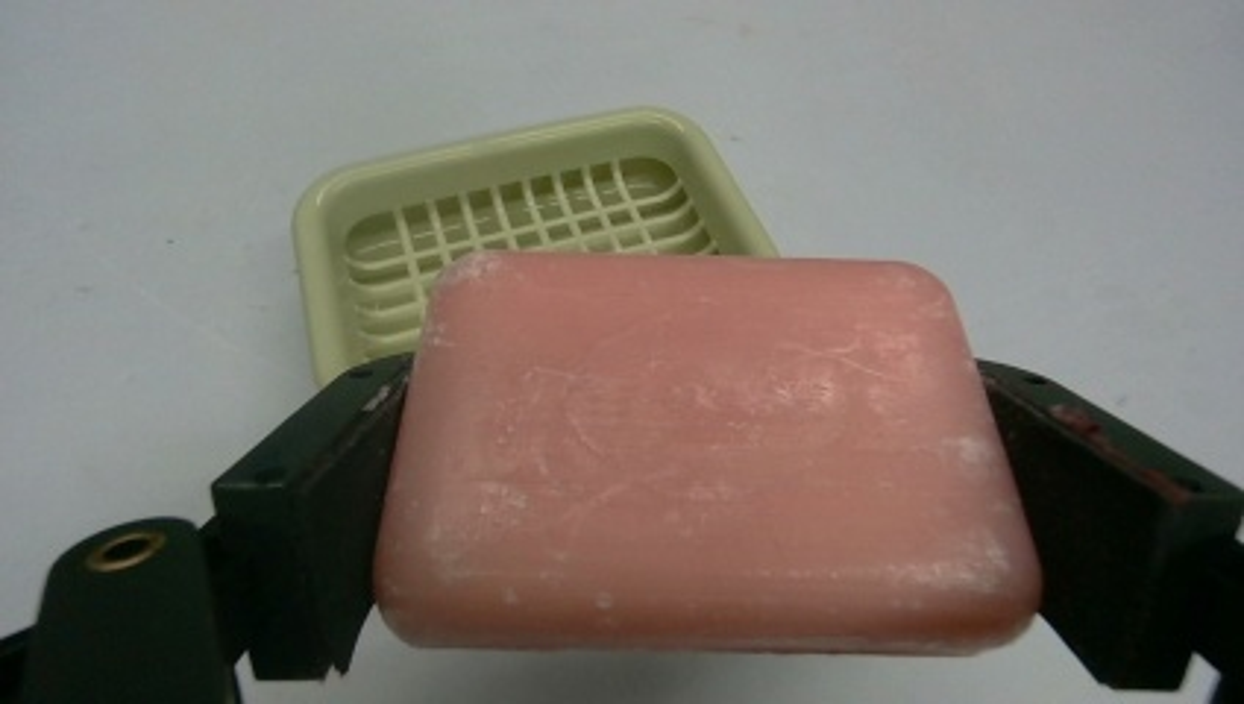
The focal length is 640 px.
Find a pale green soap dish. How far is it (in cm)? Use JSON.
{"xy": [365, 221], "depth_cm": 18.4}
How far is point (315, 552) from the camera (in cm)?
6.4
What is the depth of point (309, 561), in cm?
6.3
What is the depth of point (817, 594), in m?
0.065
